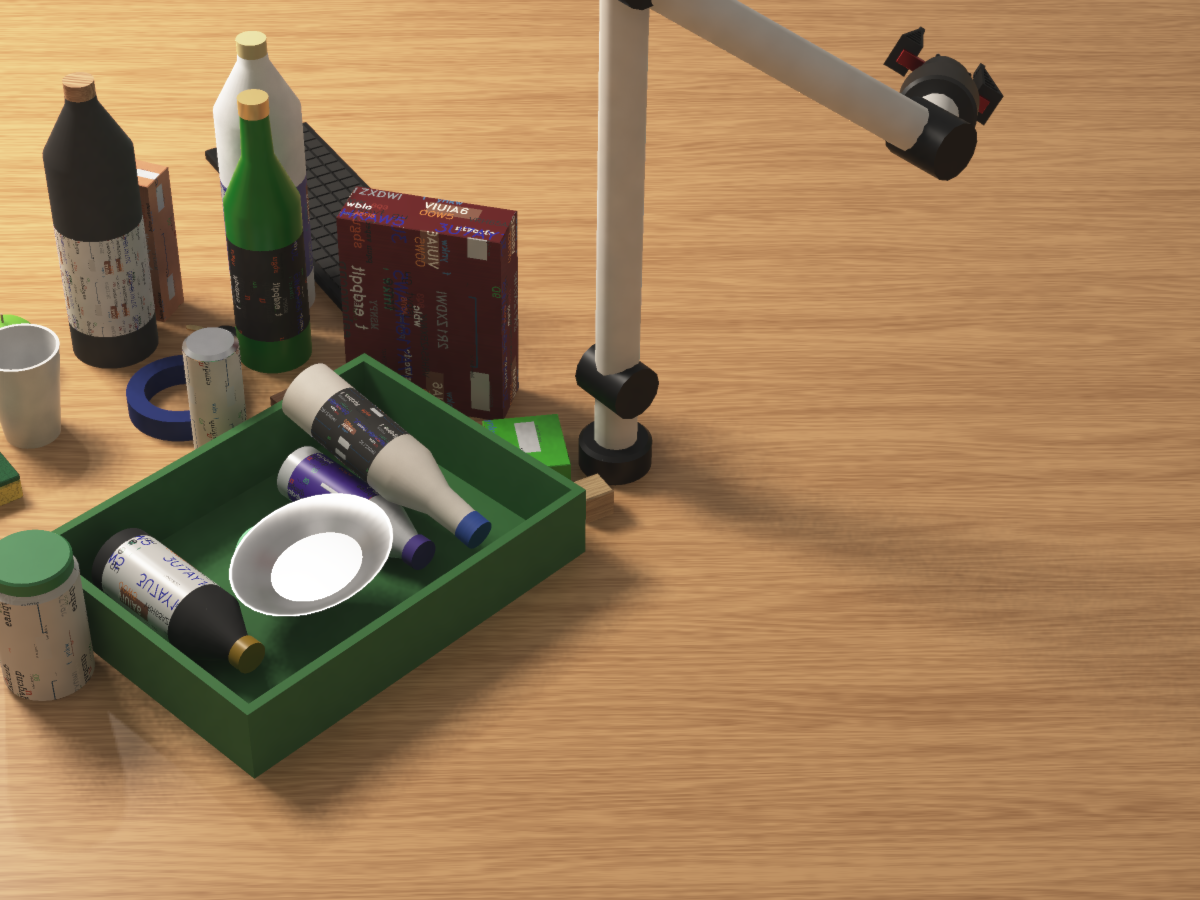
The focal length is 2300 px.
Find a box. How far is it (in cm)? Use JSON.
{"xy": [433, 295], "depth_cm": 222.1}
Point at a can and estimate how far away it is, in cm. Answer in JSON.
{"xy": [213, 383], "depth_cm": 216.8}
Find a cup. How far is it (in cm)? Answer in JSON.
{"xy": [29, 385], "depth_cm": 219.6}
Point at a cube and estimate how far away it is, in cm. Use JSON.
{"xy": [597, 497], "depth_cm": 216.4}
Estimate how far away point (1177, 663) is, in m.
2.04
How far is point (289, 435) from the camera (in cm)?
221.5
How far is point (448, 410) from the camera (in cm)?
218.9
